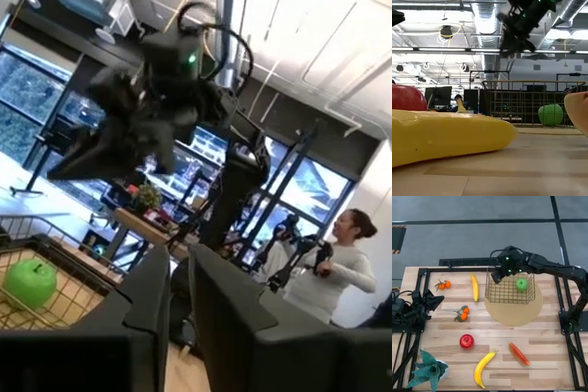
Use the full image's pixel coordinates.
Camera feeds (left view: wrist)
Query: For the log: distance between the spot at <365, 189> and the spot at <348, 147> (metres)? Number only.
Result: 0.61
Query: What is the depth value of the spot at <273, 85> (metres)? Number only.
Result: 4.86
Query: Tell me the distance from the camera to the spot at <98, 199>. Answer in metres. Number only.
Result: 4.58
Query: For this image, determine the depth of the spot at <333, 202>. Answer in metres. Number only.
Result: 4.86
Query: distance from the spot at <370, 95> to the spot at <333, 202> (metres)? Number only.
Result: 1.39
